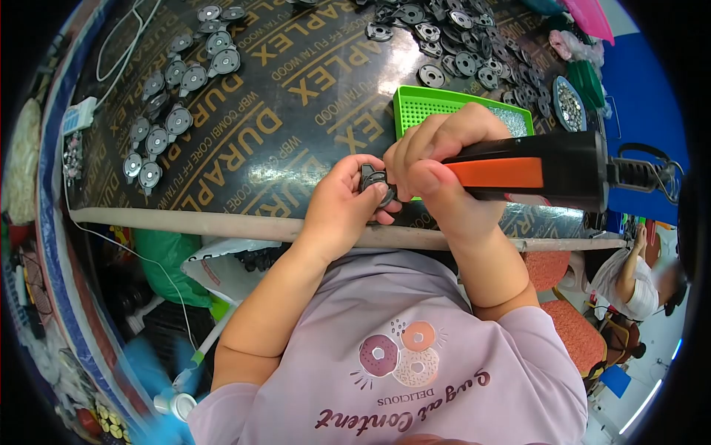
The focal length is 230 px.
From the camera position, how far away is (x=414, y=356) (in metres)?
0.197

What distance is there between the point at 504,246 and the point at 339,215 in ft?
0.586

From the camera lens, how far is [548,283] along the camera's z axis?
0.712 metres

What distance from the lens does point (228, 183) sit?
0.283 metres

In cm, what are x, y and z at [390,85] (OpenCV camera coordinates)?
(5.9, -19.9, 27.4)

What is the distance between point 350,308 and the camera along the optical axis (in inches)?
11.07

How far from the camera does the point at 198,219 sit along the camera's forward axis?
0.935 feet

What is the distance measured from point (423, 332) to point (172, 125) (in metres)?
0.427

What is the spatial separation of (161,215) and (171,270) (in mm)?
734

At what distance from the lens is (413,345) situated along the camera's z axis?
8.11 inches

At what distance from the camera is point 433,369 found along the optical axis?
180mm

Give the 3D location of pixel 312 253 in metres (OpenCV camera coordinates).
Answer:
(-0.036, 0.027, 0.225)

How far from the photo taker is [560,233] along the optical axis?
33.8 centimetres

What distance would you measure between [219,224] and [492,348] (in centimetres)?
36.5

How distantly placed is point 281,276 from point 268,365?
0.405 ft

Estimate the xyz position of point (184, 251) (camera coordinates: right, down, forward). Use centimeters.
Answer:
(-77.5, 11.9, 87.3)

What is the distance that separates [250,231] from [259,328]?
12.9cm

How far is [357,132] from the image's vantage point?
0.930 feet
